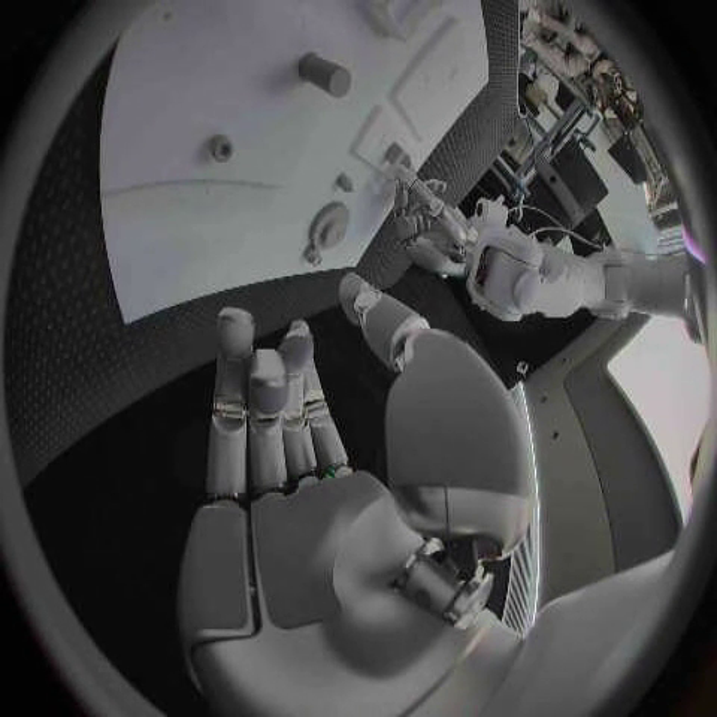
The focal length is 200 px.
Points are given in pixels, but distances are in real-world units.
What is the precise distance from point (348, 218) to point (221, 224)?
16.5 centimetres

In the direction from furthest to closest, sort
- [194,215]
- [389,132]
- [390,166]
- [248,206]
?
[390,166] > [389,132] > [248,206] > [194,215]

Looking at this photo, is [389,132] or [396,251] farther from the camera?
[396,251]

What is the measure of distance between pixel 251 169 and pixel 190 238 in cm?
6.7

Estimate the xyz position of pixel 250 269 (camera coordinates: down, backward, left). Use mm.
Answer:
(-81, -206, 117)

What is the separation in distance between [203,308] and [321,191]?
0.561ft

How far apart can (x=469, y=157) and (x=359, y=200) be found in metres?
0.368

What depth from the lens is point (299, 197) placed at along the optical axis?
0.596 feet

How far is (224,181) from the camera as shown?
113 mm

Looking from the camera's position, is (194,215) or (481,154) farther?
(481,154)

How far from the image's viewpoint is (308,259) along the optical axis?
26.0 cm

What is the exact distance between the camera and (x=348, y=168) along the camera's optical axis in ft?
0.632

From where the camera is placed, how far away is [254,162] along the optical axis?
0.119 m

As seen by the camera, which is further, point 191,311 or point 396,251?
point 396,251

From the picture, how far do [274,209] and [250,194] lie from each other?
33mm

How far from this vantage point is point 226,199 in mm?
126

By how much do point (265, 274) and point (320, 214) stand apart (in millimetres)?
90

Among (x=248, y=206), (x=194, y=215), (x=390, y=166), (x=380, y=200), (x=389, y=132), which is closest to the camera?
(x=194, y=215)

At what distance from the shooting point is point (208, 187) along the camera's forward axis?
0.349ft

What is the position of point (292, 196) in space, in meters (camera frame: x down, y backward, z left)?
(-0.130, -0.174, 0.060)

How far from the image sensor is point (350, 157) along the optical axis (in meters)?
0.181

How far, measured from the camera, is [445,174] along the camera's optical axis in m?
0.355

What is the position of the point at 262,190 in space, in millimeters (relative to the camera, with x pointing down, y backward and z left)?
(-118, -145, 79)
